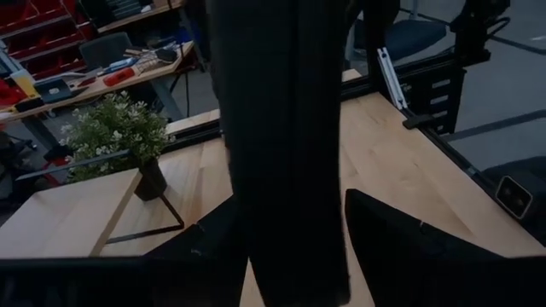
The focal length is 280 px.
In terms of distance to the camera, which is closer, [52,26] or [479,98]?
[479,98]

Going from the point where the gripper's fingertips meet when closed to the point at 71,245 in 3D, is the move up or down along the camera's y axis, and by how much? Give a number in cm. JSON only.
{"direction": "down", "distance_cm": 8.6}

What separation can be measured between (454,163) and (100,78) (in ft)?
7.910

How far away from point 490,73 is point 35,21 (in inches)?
238.28

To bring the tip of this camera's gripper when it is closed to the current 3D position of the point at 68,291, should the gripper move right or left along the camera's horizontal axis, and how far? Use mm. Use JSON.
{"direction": "left", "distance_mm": 36}

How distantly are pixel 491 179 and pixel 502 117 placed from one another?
1968 millimetres

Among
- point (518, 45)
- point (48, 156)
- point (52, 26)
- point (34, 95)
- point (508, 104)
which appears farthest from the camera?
point (52, 26)

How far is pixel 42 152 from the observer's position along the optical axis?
9.404ft

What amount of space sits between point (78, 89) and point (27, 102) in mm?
394

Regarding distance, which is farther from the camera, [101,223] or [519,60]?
[519,60]

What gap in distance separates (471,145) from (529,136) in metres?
0.321

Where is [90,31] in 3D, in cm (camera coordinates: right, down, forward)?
(-297.1, -200.8, 441.2)

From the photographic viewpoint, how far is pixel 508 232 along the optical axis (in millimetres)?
347

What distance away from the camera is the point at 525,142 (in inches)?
65.09

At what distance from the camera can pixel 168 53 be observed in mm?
2047

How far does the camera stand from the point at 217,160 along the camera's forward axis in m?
0.665

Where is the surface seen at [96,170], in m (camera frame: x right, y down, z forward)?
(-0.313, 0.024, 0.482)

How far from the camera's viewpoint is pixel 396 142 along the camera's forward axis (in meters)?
0.545

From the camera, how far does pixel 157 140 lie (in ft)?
1.748

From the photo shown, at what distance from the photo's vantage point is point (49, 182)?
2.696m

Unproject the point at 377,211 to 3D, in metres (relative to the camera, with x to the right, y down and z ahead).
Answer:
(0.031, 0.017, 0.082)

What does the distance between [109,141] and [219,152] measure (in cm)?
26.3

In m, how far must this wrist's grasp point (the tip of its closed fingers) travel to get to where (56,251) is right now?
0.353

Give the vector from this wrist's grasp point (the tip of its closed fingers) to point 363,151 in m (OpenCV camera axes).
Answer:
(0.166, -0.029, 0.443)

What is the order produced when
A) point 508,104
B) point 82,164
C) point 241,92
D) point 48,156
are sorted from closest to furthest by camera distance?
point 241,92 → point 82,164 → point 508,104 → point 48,156

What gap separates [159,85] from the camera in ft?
6.992

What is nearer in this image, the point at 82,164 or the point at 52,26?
the point at 82,164
